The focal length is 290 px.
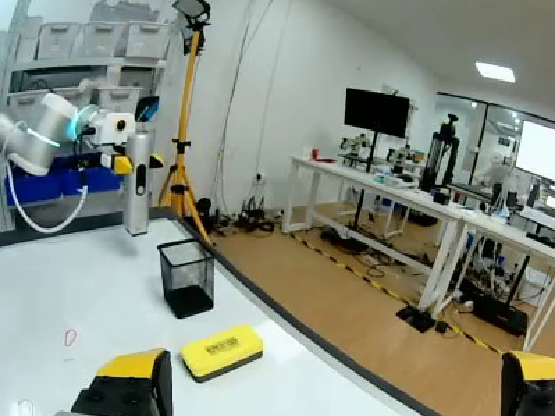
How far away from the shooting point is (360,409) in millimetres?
285

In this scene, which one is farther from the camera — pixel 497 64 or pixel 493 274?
pixel 497 64

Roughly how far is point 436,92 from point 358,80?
8.409 feet

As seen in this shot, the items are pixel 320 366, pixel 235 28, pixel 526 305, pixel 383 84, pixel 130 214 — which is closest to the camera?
pixel 320 366

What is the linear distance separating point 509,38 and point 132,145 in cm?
377.9

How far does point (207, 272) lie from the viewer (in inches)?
17.30

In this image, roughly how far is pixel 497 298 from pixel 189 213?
265.3 centimetres

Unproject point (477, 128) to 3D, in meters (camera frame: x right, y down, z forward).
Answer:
(3.660, -1.593, 4.431)

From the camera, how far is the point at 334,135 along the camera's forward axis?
3.646 metres

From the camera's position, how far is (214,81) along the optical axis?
249.6 cm

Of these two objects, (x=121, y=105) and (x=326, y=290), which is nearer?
(x=121, y=105)

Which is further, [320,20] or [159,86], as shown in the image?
[320,20]

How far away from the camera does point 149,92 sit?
1871 mm

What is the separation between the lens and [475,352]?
132.0 centimetres

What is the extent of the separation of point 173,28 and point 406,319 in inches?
95.25

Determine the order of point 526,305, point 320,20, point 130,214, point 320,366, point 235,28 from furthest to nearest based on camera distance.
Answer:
1. point 320,20
2. point 235,28
3. point 526,305
4. point 130,214
5. point 320,366

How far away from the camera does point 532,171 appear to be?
140.6cm

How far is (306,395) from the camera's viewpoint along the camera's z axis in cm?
30.7

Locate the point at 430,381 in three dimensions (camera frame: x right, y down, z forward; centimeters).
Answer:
(74.2, 89.0, 114.9)

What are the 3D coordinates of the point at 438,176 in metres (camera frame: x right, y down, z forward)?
(2.417, -0.526, 3.952)

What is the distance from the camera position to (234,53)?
2506 mm

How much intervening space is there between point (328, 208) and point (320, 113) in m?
1.239

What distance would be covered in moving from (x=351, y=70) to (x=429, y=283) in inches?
114.23
